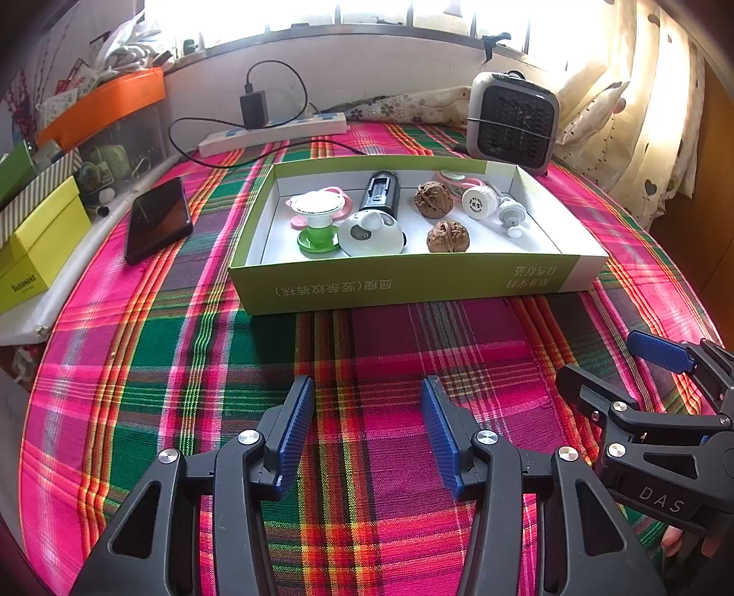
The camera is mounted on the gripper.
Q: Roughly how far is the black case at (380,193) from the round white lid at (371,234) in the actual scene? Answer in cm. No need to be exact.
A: 5
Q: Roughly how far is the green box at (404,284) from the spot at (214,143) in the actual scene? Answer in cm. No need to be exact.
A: 44
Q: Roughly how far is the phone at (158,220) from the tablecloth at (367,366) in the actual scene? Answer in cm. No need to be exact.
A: 26
